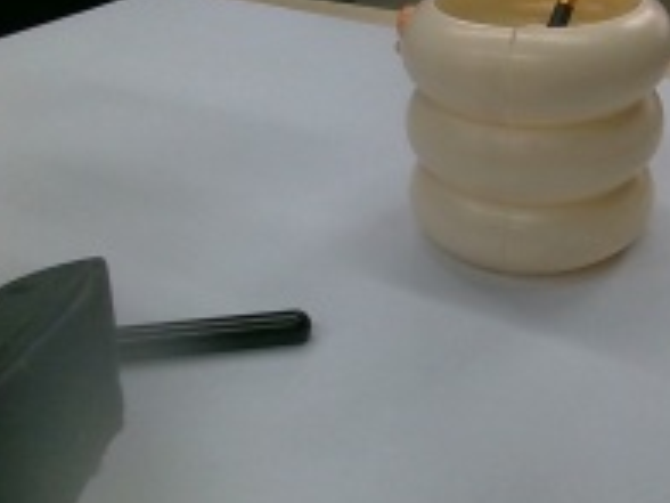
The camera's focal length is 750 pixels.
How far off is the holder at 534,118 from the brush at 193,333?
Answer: 143 mm
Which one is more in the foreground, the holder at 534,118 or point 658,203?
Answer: the holder at 534,118
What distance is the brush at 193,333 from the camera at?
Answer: 273 mm
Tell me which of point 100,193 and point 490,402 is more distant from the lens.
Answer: point 100,193
